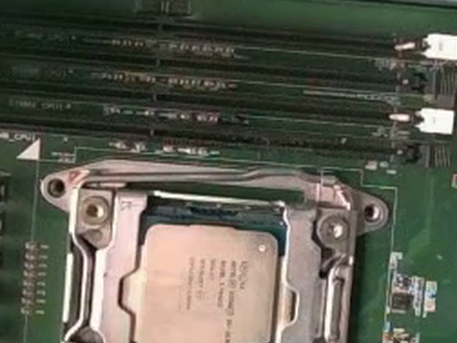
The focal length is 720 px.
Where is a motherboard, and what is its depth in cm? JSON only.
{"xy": [29, 193], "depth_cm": 21.6}
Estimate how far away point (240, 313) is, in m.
0.209
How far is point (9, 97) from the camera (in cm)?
21.5
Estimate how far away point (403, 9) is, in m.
0.216
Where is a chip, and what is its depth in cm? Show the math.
Pixel: (207, 276)
Endpoints: (136, 295), (273, 306)
Size in pixels = sqrt((273 - 136)^2 + (306 - 295)^2) = 137 px
Actual size: about 4.0 cm
Distance = focal length * actual size / size in pixels = 720 * 4.0 / 137 = 21.0 cm
